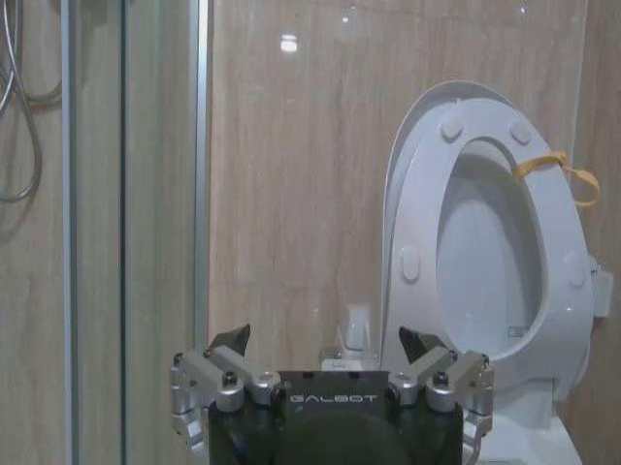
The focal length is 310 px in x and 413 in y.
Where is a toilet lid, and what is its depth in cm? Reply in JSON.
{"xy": [486, 268], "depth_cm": 63.0}
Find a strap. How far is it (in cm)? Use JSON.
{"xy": [553, 157], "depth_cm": 56.2}
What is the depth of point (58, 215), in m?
0.803
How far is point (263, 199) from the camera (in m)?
0.834
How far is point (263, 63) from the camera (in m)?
0.836
